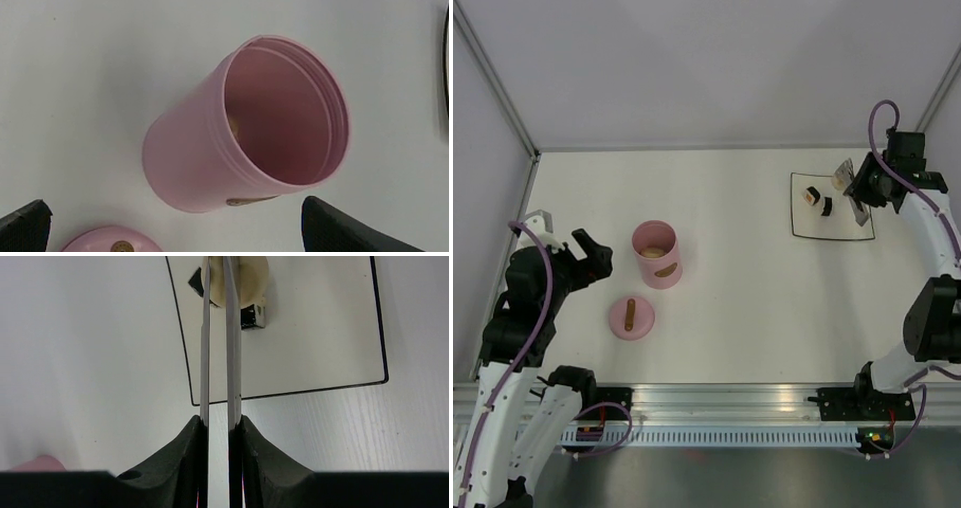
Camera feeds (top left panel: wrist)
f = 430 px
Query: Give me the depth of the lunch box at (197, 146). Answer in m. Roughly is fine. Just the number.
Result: 0.30
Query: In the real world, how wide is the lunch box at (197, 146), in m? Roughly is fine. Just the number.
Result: 0.10
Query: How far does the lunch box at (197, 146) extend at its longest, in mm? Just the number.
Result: 176
